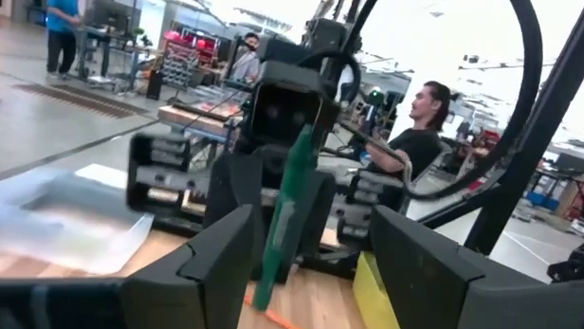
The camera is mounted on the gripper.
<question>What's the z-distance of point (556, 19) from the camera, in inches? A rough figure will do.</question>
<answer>108 inches, roughly.</answer>
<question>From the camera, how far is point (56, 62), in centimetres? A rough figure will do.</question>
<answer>430 centimetres from the camera.</answer>
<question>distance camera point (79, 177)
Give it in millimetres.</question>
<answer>479 millimetres from the camera.</answer>
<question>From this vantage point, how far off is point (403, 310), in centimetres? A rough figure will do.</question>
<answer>Point (403, 310) sits about 8 centimetres away.</answer>
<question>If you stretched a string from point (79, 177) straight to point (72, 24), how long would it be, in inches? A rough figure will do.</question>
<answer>Roughly 191 inches in a straight line.</answer>
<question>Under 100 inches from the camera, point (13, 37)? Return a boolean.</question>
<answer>False</answer>
